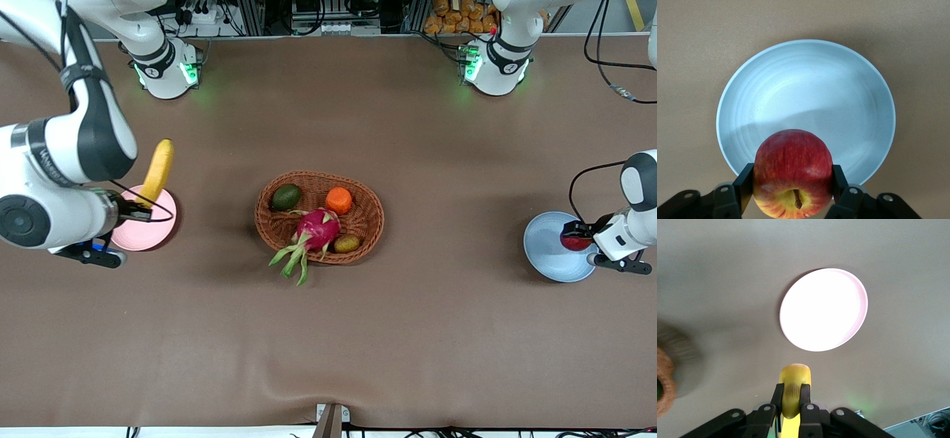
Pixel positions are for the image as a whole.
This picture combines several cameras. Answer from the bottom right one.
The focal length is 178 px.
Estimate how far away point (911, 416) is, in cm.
76.2
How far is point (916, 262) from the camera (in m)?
0.39
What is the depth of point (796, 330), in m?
0.41
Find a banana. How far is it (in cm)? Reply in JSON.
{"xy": [793, 389], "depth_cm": 14.0}
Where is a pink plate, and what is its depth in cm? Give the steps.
Position in the image: (823, 309)
Endpoints: (790, 342), (856, 277)
Apparent span = sqrt((856 - 790)^2 + (342 - 277)^2) = 93 px
Physical span: about 19.8 cm
Depth = focal length * physical span / apparent span = 178 * 19.8 / 93 = 37.9 cm
